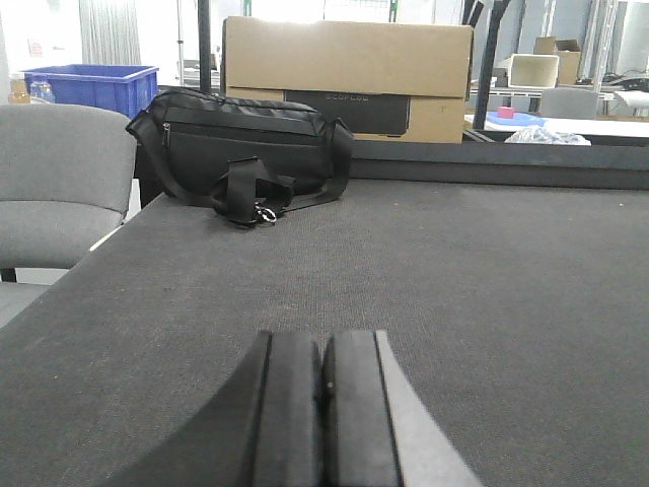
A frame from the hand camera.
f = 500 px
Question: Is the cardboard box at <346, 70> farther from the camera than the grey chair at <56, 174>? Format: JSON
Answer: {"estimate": false}

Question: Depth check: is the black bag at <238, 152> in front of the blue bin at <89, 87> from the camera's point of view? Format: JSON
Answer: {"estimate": true}

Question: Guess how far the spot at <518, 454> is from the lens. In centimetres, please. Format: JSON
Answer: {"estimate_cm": 30.1}

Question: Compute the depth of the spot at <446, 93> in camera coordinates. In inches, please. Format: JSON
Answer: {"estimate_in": 36.5}

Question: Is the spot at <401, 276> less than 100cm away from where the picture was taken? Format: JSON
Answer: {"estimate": true}

